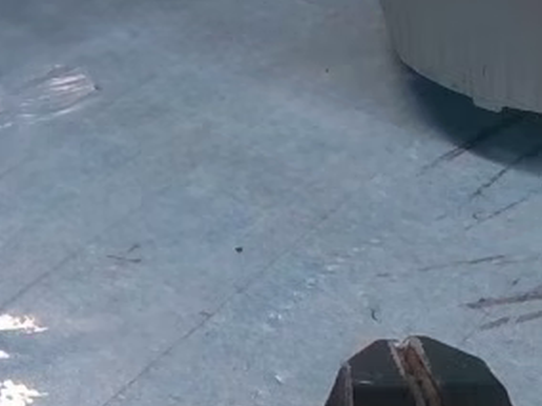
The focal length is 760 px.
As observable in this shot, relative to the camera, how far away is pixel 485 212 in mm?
156

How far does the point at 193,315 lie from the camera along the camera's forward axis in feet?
0.489

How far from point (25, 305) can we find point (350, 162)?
0.256 ft

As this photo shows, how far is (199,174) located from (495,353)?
0.277ft

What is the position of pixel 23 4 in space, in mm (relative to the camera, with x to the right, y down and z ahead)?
(-86, -69, 275)

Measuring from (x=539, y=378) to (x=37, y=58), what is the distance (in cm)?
18.4

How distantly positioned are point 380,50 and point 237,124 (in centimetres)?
4.7

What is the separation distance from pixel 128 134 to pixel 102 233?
1.48 inches

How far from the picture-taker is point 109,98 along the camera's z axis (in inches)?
8.56

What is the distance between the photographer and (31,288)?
163mm

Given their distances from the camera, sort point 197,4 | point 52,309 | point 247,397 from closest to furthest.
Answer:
point 247,397 → point 52,309 → point 197,4

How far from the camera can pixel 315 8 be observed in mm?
234

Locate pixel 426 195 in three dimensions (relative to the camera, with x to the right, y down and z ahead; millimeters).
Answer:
(34, -2, 163)

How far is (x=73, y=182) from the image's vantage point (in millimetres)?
190

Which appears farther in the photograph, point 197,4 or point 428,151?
point 197,4

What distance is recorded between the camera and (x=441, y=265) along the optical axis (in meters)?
0.147

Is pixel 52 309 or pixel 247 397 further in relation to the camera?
pixel 52 309

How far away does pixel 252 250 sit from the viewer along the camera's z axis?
16.0 cm

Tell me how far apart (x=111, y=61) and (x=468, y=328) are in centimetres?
14.4

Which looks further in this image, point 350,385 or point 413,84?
point 413,84

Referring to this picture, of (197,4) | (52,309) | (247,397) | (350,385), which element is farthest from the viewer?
(197,4)

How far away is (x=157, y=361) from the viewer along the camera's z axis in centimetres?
14.2

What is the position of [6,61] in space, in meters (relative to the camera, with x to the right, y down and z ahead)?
(-0.082, -0.044, 0.245)
